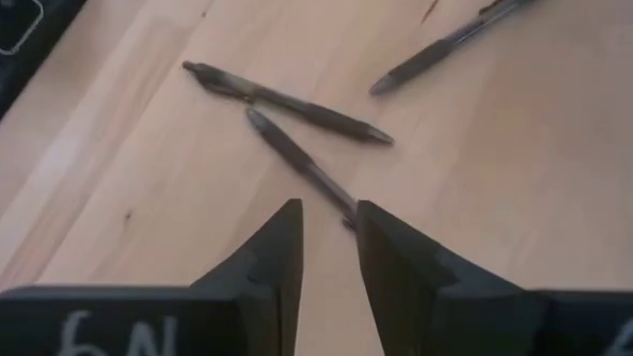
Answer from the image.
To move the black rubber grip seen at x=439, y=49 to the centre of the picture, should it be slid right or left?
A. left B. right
A
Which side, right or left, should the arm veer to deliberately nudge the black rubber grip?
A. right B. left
A
